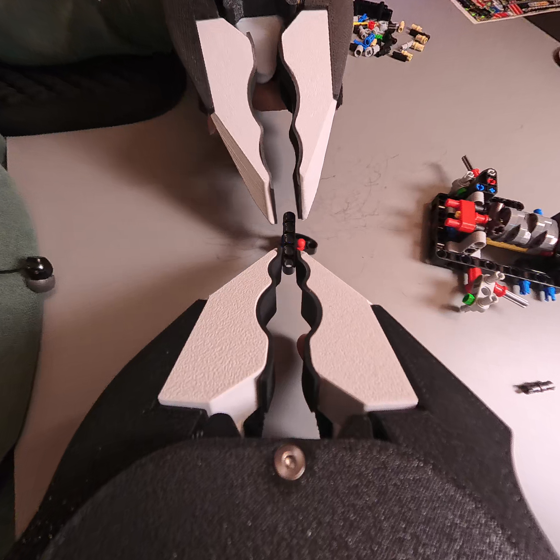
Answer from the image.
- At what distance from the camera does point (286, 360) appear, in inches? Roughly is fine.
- 6 in
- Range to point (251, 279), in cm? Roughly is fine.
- 11 cm
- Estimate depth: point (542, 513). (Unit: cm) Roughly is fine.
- 13 cm
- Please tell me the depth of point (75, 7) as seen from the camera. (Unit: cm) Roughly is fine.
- 20 cm
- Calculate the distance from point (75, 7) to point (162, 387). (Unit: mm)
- 292 mm
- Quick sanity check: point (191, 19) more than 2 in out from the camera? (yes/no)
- yes
